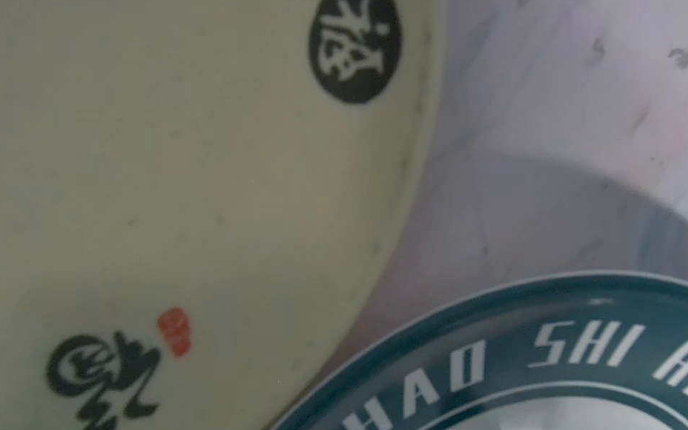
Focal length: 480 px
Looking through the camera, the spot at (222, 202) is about 9 cm away.
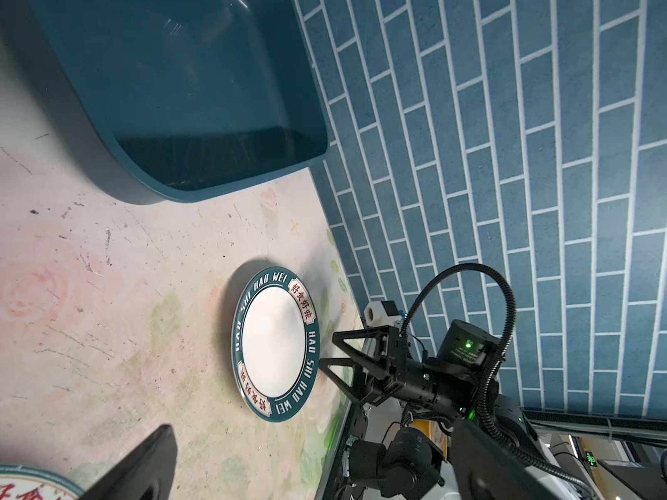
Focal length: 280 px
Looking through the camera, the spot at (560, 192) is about 49 cm away.
